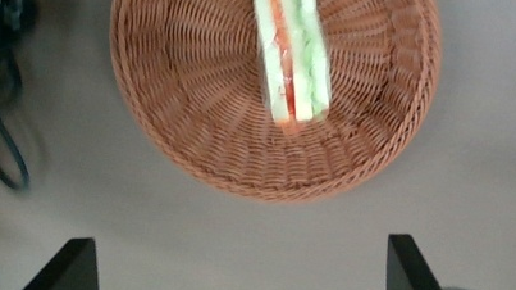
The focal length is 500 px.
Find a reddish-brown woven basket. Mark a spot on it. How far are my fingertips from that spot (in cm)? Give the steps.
Where the fingertips would meet: at (272, 235), depth ≈ 16.3 cm
Reddish-brown woven basket: at (186, 108), depth ≈ 49.8 cm
Ahead = object depth − fingertip depth = 49.8 − 16.3 = 33.5 cm
Right of the fingertips ≈ -11.1 cm
Down from the fingertips ≈ -2.0 cm
Straight-line distance = √(ahead² + right² + down²) = √(33.5² + (-11.1)² + (-2.0)²) = 35.3 cm
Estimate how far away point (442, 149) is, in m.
0.512
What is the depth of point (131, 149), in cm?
54.0
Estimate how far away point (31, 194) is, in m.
0.568
